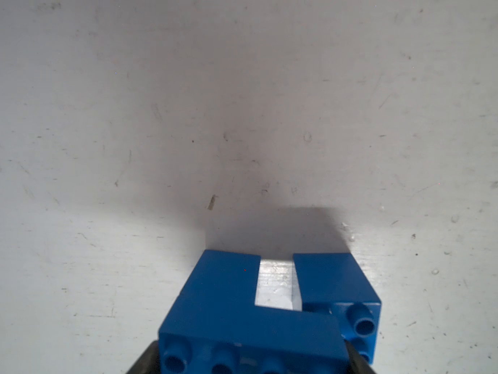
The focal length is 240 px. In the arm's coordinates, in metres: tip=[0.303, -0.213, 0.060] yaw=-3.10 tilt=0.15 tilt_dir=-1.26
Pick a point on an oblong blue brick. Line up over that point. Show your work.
Oblong blue brick: at (251, 362)
Going straight down, the gripper lands at: (247, 351)
Offset right in the image: about 0.002 m
Offset up in the image: about 0.011 m, ignoring height (the point only appears below the landing spot because of the viewpoint)
Image right, in the arm's axes = (cos(yaw), sin(yaw)) = (cos(-3.10), sin(-3.10)) = (-0.999, -0.042)
Image up, in the arm's axes = (-sin(yaw), cos(yaw)) = (0.042, -0.999)
Move = offset right * image right + offset up * image up = 0.002 * (-0.999, -0.042) + 0.011 * (0.042, -0.999) = (-0.002, -0.011) m
Goal = tip + move = (0.303, -0.213) + (-0.002, -0.011) = (0.301, -0.224) m
Distance to move = sqrt((-0.002)^2 + (-0.011)^2) = 0.011 m
Lined up before the move (within 0.02 m)? 0.011 < 0.02, so yes
